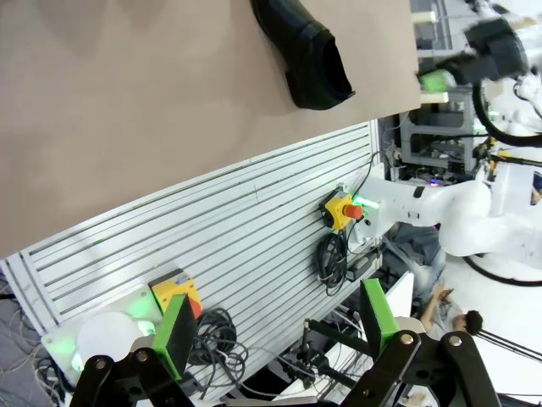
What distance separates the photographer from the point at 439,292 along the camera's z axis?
7.660 ft

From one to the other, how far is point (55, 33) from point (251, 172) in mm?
477

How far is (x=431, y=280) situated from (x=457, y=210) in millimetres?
1981

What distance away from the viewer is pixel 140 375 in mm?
95

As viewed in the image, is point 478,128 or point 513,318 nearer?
point 478,128

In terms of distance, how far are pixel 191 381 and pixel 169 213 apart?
1.248ft

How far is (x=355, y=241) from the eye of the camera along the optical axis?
3.159ft

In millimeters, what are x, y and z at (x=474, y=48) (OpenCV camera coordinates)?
(282, -222, 323)

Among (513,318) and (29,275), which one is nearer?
(29,275)

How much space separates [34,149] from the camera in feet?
0.879

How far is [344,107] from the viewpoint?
61.4 centimetres

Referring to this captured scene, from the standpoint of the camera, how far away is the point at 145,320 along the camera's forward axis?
536 millimetres

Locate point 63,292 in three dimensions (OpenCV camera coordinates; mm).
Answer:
(-363, 145, 434)

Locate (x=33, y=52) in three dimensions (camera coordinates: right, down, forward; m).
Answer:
(-0.269, -0.174, 0.238)

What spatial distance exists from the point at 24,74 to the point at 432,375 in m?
0.422

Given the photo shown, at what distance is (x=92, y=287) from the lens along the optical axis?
471mm

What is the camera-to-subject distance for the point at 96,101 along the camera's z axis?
30.7 centimetres

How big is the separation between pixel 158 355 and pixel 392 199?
835 mm

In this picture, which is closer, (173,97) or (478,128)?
(173,97)

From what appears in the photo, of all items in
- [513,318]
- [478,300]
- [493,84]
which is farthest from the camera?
[478,300]

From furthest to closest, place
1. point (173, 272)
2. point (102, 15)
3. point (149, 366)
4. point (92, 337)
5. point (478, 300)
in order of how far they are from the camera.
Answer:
point (478, 300) > point (173, 272) > point (92, 337) > point (102, 15) > point (149, 366)

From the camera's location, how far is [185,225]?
0.583 metres

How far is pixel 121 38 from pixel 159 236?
0.358m
